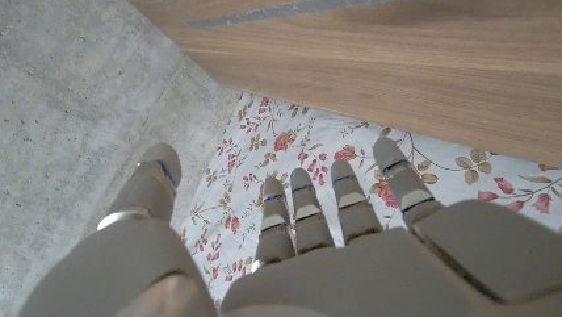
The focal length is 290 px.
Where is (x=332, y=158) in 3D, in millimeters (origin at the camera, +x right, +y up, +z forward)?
(101, -1, 606)

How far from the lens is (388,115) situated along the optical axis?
1.632 ft

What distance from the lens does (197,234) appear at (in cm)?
78.5

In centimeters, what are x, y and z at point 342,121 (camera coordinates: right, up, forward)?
(12.2, 6.8, 62.7)

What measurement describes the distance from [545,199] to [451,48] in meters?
0.219

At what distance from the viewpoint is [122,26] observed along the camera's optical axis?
2.382 ft

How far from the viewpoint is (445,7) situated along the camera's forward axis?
270 millimetres

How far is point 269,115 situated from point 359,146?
290mm

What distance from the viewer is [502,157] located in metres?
0.428

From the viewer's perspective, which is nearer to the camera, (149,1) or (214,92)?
(149,1)

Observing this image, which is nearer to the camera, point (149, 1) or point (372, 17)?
point (372, 17)

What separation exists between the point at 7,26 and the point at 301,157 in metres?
0.692

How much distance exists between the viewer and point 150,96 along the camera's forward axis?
812 mm

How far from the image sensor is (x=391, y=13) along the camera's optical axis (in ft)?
1.006

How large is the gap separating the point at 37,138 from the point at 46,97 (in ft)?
0.316

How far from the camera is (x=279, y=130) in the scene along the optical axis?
743 millimetres

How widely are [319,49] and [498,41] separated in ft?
0.689

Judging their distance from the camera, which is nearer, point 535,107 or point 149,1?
point 535,107

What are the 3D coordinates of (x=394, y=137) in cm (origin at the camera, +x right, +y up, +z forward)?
(19.3, 3.2, 53.6)

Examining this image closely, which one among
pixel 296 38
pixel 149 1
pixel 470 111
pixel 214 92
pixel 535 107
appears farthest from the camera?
pixel 214 92

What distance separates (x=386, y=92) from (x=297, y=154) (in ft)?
0.880

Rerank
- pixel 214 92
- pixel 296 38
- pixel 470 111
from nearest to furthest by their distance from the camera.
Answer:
pixel 470 111
pixel 296 38
pixel 214 92

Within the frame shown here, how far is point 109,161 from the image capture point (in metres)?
0.783
